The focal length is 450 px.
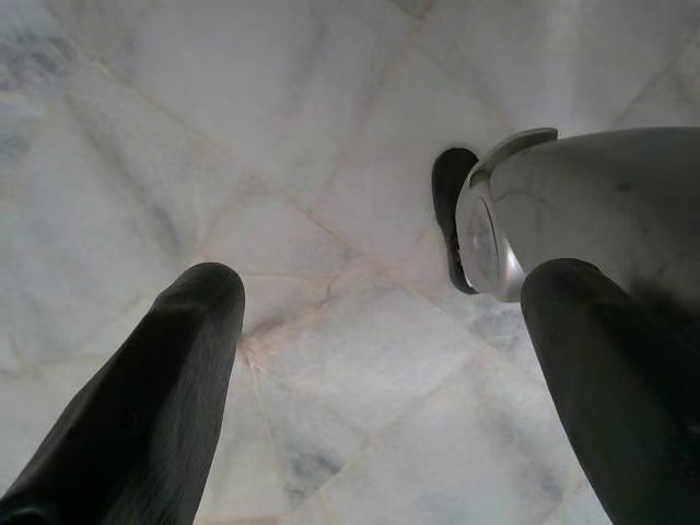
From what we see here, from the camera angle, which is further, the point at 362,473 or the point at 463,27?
the point at 362,473

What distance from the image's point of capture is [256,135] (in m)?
0.583

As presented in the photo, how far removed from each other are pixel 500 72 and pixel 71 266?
2.135ft

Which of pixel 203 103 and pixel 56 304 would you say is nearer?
pixel 203 103

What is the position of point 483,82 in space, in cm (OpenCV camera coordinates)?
(15.8, -22.0, 54.2)

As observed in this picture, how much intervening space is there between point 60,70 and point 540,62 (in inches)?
24.55

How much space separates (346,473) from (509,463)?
0.773 feet

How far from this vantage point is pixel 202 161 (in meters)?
0.597

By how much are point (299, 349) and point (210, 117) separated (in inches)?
13.30

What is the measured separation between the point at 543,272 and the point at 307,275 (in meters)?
0.525

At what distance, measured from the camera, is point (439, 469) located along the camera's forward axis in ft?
2.102

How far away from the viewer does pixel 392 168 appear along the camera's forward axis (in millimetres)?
573

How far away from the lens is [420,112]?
0.556 m

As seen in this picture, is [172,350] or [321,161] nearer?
[172,350]

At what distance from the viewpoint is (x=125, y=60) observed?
1.902ft

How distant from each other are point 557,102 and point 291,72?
33.1 cm

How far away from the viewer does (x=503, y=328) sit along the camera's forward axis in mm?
596

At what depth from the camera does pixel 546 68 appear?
53.1 cm

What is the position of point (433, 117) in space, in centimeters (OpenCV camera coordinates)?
(9.8, -18.1, 55.6)

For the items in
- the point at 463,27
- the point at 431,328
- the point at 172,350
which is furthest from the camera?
the point at 431,328

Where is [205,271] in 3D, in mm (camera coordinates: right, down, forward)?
(-32, 2, 95)

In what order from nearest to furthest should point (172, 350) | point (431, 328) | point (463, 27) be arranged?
point (172, 350) → point (463, 27) → point (431, 328)

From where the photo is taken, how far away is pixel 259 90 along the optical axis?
0.571 m
